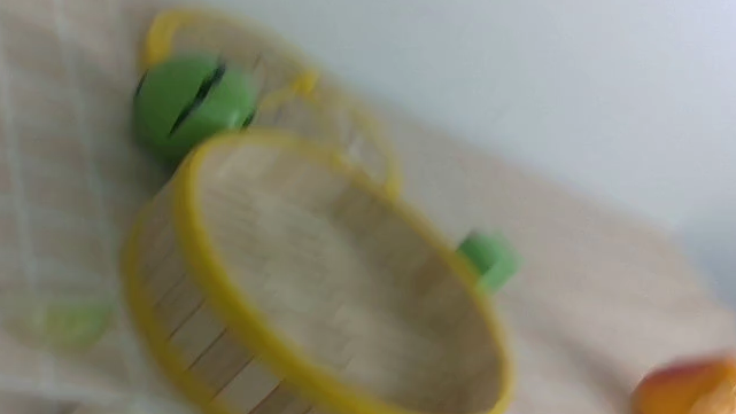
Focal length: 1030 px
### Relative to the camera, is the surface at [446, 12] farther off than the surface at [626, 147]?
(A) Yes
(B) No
B

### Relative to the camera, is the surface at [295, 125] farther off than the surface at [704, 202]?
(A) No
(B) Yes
A

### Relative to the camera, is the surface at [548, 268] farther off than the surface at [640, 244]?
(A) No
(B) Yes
A

